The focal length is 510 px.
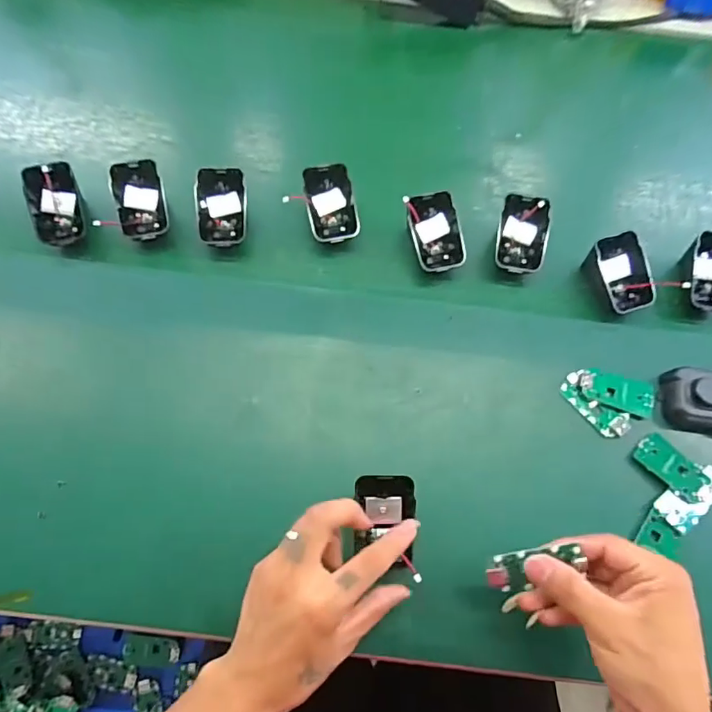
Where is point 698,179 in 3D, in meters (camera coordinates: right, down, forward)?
(0.354, -0.175, 0.556)

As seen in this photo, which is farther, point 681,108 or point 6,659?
point 681,108

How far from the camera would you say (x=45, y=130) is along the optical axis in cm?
55.4

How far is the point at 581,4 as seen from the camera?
64.1 centimetres

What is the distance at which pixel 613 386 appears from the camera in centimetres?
43.3

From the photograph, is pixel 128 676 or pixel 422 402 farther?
pixel 128 676

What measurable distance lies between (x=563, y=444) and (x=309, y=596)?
25.5 centimetres

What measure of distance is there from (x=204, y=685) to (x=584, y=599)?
0.800 ft

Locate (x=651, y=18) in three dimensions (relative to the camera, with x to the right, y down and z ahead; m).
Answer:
(0.343, -0.382, 0.650)

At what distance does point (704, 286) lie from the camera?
1.591 ft

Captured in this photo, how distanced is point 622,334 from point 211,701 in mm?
449

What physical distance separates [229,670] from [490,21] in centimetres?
73.0

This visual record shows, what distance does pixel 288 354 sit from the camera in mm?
435

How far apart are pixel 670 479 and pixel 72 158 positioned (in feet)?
2.043

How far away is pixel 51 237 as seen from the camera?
0.476m

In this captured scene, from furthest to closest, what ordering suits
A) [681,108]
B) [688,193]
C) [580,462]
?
[681,108]
[688,193]
[580,462]

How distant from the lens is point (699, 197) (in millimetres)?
545

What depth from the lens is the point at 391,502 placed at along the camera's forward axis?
37.6cm

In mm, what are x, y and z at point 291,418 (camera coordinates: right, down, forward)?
(-54, 57, 422)

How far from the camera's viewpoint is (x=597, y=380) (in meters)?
0.433

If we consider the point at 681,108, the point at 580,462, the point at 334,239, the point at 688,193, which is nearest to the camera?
the point at 580,462

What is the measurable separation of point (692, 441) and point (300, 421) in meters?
0.343
